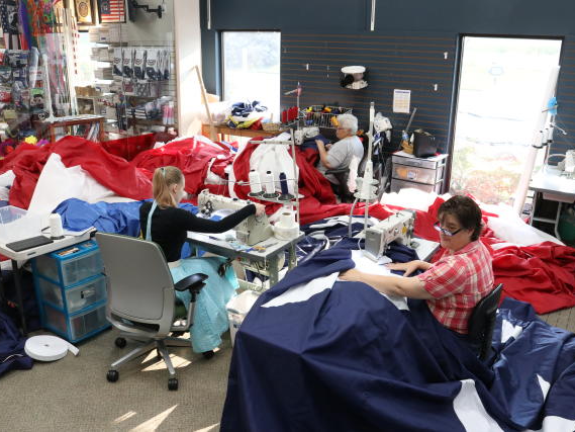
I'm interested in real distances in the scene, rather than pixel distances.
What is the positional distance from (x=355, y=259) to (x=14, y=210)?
7.92 ft

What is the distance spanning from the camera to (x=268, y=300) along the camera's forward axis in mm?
2332

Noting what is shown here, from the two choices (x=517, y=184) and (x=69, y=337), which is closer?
(x=69, y=337)

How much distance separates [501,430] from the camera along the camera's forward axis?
2.11 m

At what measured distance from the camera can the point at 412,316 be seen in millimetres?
2246

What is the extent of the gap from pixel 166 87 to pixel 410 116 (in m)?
2.98

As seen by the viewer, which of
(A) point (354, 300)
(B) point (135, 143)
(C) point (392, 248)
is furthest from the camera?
(B) point (135, 143)

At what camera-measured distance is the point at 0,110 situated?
16.9ft

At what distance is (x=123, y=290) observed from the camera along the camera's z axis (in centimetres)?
281

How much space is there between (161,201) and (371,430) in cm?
160

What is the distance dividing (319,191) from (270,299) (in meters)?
2.87

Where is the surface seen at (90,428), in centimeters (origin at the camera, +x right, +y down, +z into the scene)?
(-94, 101, 260)

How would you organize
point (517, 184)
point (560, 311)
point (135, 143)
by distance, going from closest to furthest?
1. point (560, 311)
2. point (517, 184)
3. point (135, 143)

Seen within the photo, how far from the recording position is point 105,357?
3168 mm

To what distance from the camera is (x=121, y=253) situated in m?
2.68

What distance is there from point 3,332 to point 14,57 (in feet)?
10.1

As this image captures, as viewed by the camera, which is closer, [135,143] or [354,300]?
[354,300]

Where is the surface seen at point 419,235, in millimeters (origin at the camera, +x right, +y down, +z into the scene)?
(1078, 156, 4402)

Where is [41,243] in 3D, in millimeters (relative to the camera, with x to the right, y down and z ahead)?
(-1391, 155, 3106)

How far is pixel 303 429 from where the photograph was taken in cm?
198

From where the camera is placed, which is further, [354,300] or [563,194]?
[563,194]

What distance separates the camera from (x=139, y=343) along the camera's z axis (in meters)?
3.29

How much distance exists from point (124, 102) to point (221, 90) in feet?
4.67
